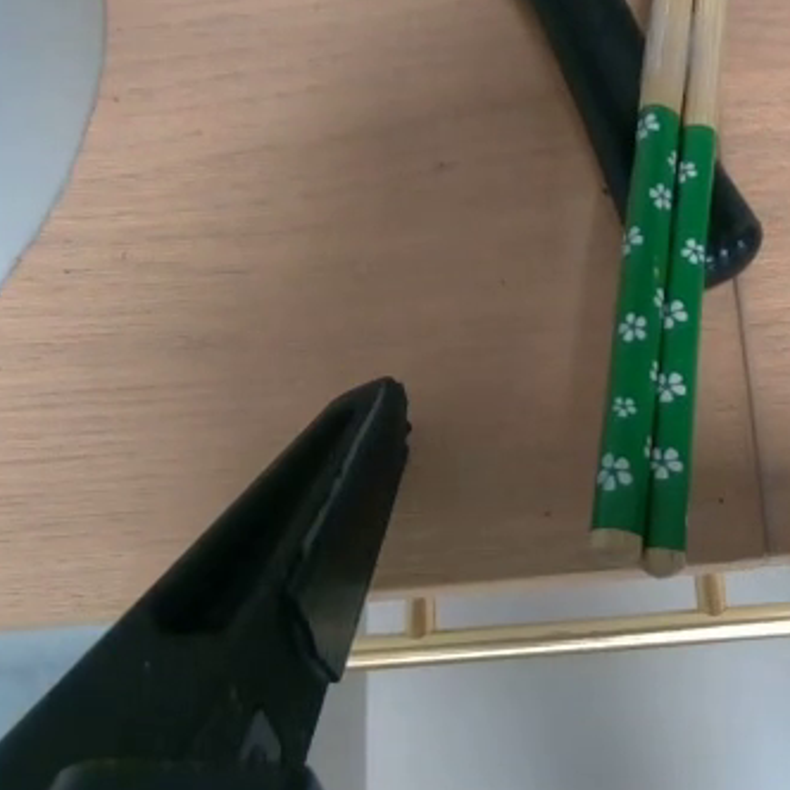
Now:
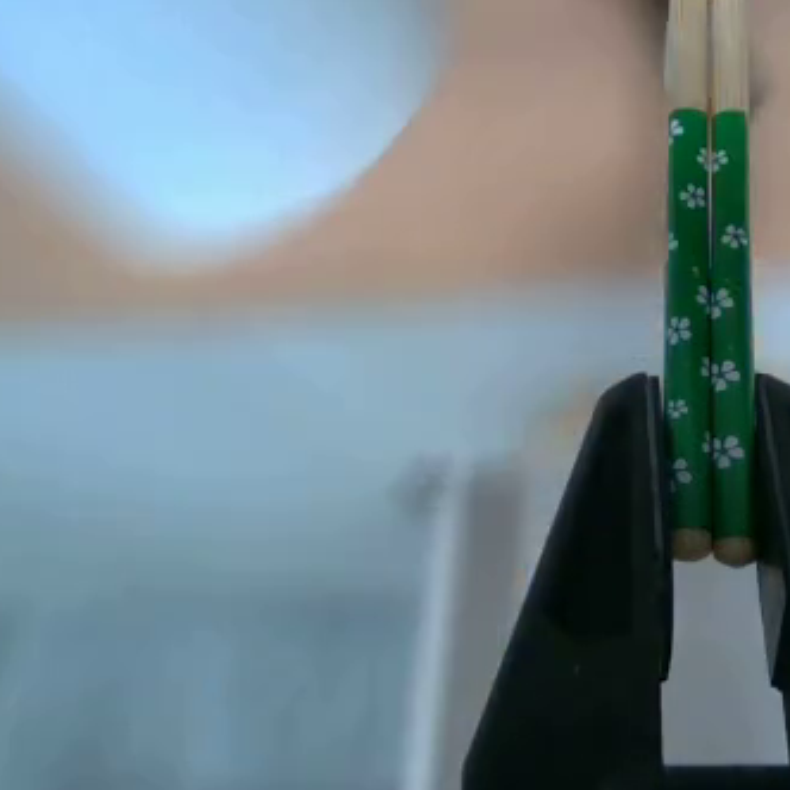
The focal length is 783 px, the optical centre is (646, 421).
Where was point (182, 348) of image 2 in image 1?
out of view
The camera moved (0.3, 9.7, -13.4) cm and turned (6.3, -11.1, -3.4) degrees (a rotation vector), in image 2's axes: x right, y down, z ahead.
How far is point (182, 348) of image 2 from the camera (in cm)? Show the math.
In image 1: out of view, so can't triangulate
Depth ≈ 30.0 cm
